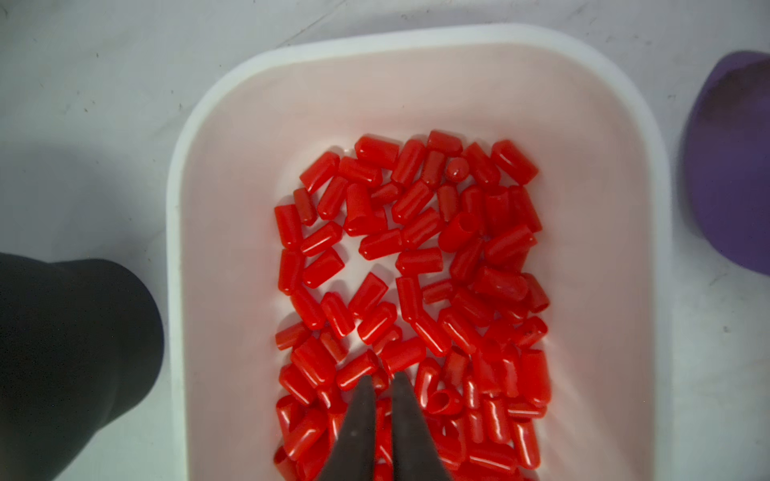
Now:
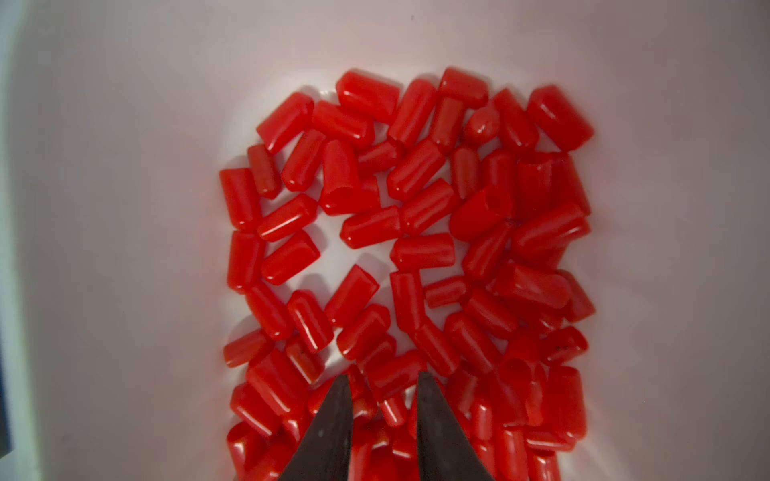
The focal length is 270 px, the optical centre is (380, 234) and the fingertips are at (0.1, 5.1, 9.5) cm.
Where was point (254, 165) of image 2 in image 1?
[298, 202]
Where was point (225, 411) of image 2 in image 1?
[275, 385]
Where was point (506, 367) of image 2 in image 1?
[486, 349]
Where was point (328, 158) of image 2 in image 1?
[350, 196]
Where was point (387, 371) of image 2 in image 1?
[395, 353]
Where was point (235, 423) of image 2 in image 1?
[282, 396]
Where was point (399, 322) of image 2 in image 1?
[403, 315]
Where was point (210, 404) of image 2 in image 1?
[263, 380]
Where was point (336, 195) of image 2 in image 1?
[355, 222]
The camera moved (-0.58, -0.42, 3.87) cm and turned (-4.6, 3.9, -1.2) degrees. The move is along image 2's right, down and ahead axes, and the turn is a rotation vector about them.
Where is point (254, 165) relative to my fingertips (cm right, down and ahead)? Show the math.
Match in image 1: (298, 202)
Lens distortion: small
With the camera's turn undone = (298, 202) rotated by (4.6, -3.9, 1.2) degrees = (277, 177)
Parallax in x = 277 - 254 = 23 px
Pixels from centre = 277 - 380 = -103 px
Depth = (focal length * move right - pixels from centre * move ahead) / parallax = (270 * (-0.58) - (-103) * 3.87) / 23 = (-156.6 - (-398.61)) / 23 = 242.01 / 23 = 10.5 cm
Right of the camera ~ -4.9 cm
Down from the camera ~ -2.5 cm
From the fingertips = (right, down, depth) - fingertips = (-4.9, -2.5, 10.5) - (0.1, 5.1, 9.5) = (-5.0, -7.6, 1.0) cm
If I closed now, would that point be between the fingertips? no
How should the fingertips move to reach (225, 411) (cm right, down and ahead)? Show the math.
Match in image 1: (275, 385)
Lens distortion: small
With the camera's turn undone = (275, 385) rotated by (4.6, -3.9, 1.2) degrees = (255, 359)
Parallax in y = 359 - 411 = -52 px
Pixels from centre = 359 - 234 = 125 px
Depth = (focal length * move down - pixels from centre * move ahead) / parallax = (270 * (-0.42) - 125 * 3.87) / (-52) = (-113.4 - 483.75) / (-52) = -597.15 / (-52) = 11.5 cm
Right of the camera ~ -6.6 cm
Down from the camera ~ 7.0 cm
From the fingertips = (right, down, depth) - fingertips = (-6.6, 7.0, 11.5) - (0.1, 5.1, 9.5) = (-6.7, 1.9, 2.0) cm
If I closed now, would that point be between the fingertips? no
